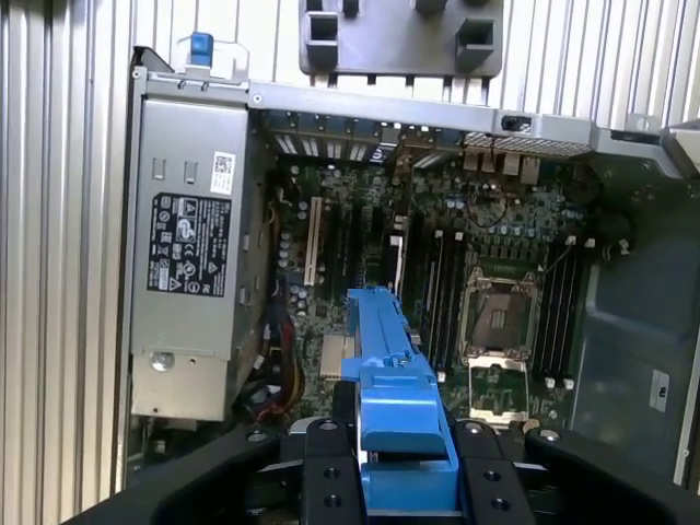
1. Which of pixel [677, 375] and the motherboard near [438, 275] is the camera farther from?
It would be the motherboard near [438, 275].
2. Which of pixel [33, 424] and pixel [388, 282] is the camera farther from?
It would be pixel [33, 424].
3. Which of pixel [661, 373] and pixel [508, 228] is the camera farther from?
It would be pixel [508, 228].
